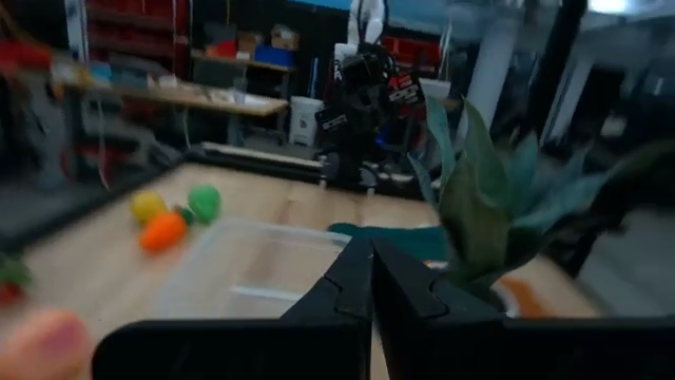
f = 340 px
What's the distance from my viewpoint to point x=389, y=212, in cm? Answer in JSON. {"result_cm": 68.5}
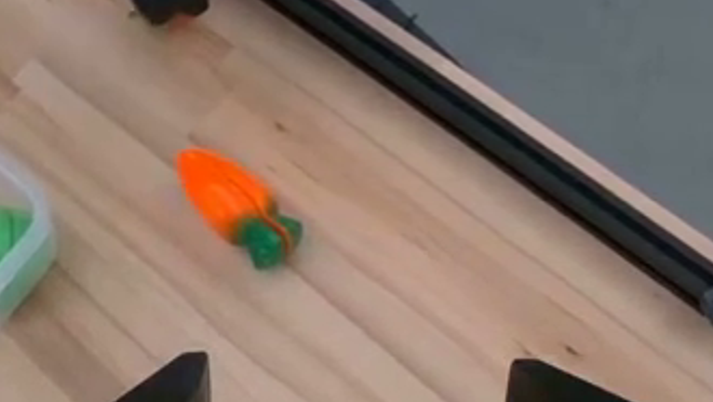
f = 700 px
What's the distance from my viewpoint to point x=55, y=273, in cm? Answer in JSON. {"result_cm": 42.1}
